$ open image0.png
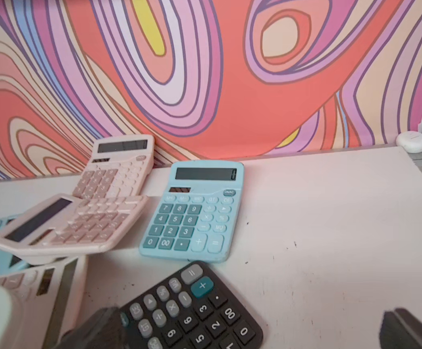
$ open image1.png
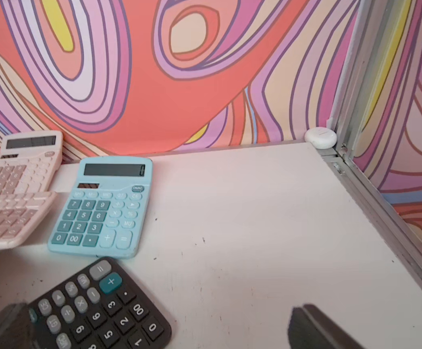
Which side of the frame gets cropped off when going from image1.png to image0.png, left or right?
right
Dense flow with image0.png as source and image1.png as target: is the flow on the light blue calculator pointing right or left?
left
